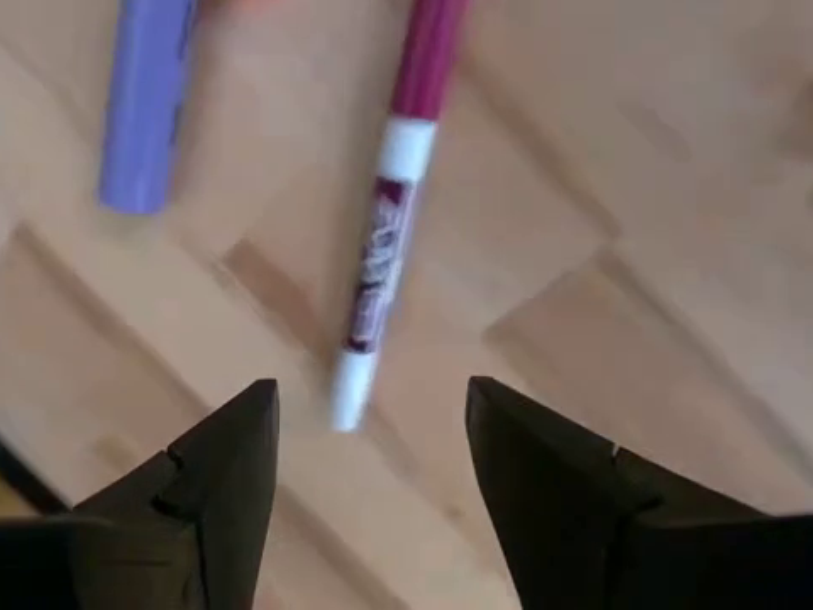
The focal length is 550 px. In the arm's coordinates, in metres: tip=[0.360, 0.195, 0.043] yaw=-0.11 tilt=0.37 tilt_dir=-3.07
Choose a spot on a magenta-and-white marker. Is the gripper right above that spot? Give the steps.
Magenta-and-white marker: pixel (388, 238)
Where the gripper would land: (427, 305)
Offset right in the image ≈ -0.010 m
Offset up in the image ≈ 0.020 m
Image right, in the arm's axes = (cos(yaw), sin(yaw)) = (cos(-0.11), sin(-0.11)) = (0.994, -0.110)
Image up, in the arm's axes = (-sin(yaw), cos(yaw)) = (0.110, 0.994)
Move = offset right * image right + offset up * image up = -0.010 * (0.994, -0.110) + 0.020 * (0.110, 0.994) = (-0.008, 0.021) m
New position = tip + move = (0.360, 0.195) + (-0.008, 0.021) = (0.352, 0.216) m
Length of the move = sqrt((-0.008)^2 + 0.021^2) = 0.022 m
Lined up (within 0.02 m)? 0.022 >= 0.02, so no
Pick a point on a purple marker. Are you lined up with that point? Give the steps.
Purple marker: pixel (149, 102)
Where the gripper would land: (427, 305)
Offset right in the image ≈ -0.069 m
Offset up in the image ≈ 0.052 m
Image right, in the arm's axes = (cos(yaw), sin(yaw)) = (cos(-0.11), sin(-0.11)) = (0.994, -0.110)
Image up, in the arm's axes = (-sin(yaw), cos(yaw)) = (0.110, 0.994)
Move = offset right * image right + offset up * image up = -0.069 * (0.994, -0.110) + 0.052 * (0.110, 0.994) = (-0.063, 0.059) m
New position = tip + move = (0.360, 0.195) + (-0.063, 0.059) = (0.297, 0.254) m
Length of the move = sqrt((-0.063)^2 + 0.059^2) = 0.086 m
Lined up (within 0.02 m)? 0.086 >= 0.02, so no
